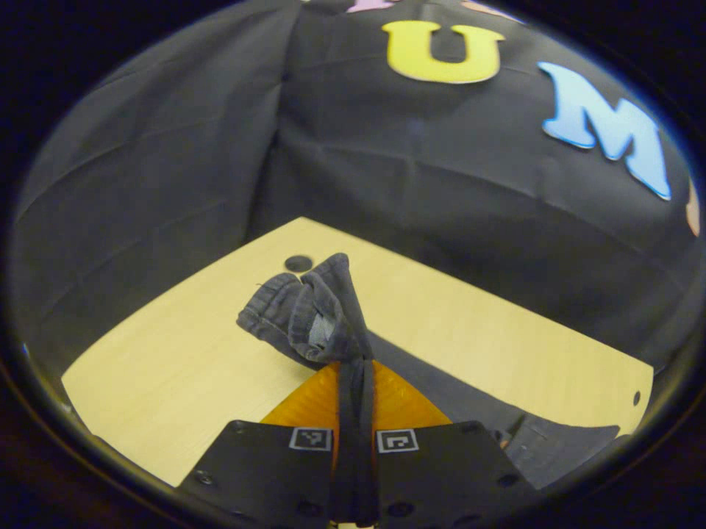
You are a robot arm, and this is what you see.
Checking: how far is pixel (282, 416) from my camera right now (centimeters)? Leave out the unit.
6.8
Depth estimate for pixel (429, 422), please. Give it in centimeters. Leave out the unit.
6.3
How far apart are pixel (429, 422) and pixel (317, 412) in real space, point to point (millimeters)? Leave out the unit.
42
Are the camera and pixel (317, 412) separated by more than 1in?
yes
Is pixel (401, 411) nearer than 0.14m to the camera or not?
yes
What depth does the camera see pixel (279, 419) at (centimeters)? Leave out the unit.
6.6
